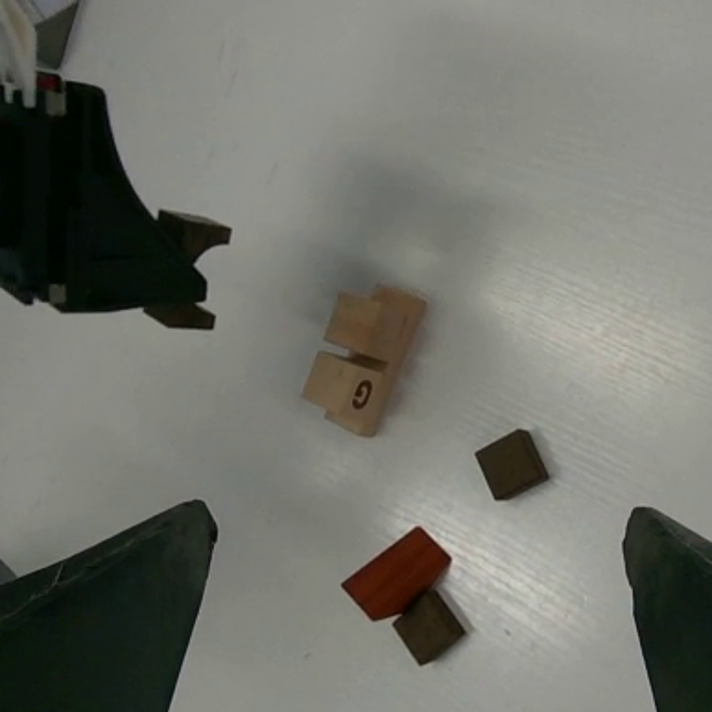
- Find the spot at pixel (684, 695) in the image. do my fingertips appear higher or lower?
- Higher.
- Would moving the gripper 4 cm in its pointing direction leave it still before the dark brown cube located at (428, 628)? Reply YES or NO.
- YES.
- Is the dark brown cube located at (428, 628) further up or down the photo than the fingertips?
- Down.
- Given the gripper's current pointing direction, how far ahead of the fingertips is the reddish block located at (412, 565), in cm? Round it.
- Approx. 12 cm.
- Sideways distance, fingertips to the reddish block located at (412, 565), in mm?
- 12 mm left.
